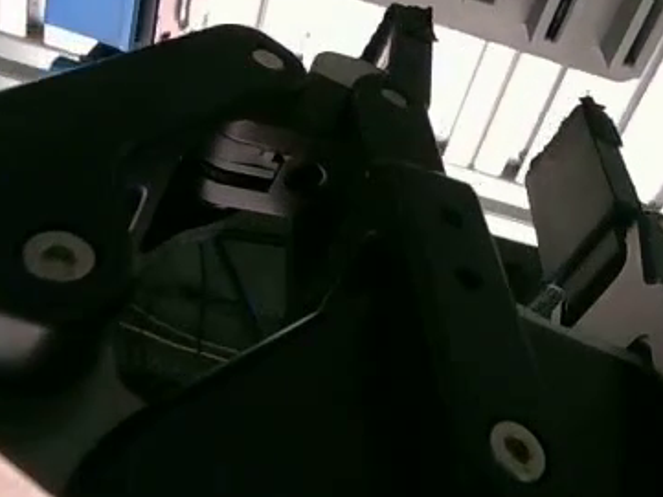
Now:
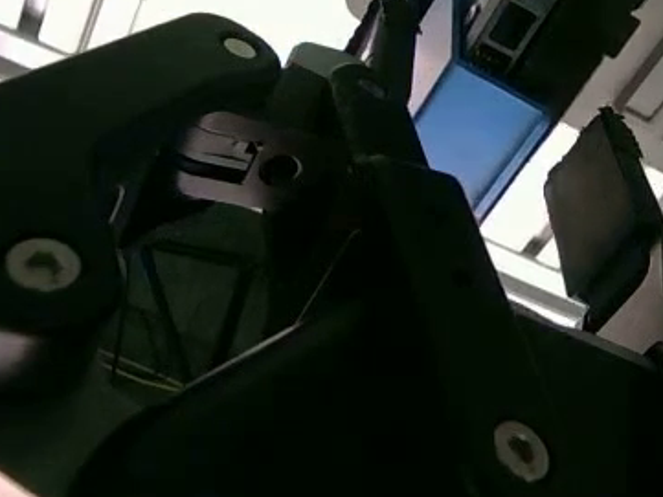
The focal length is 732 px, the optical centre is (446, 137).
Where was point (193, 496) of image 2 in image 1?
on the gripper
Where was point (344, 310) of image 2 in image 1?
on the gripper
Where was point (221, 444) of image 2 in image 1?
on the gripper
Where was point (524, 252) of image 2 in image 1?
hidden
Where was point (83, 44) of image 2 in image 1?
out of view
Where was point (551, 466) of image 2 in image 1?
on the gripper
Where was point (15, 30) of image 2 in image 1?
out of view
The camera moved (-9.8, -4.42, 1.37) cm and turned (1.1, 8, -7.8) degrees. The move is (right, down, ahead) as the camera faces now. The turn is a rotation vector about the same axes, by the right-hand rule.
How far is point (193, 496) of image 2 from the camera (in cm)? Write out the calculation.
Same point in image 1: it moves with the camera, so can't triangulate
Estimated depth ≈ 5.8 cm
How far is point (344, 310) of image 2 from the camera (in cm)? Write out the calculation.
Same point in image 1: it moves with the camera, so can't triangulate
Estimated depth ≈ 8.1 cm
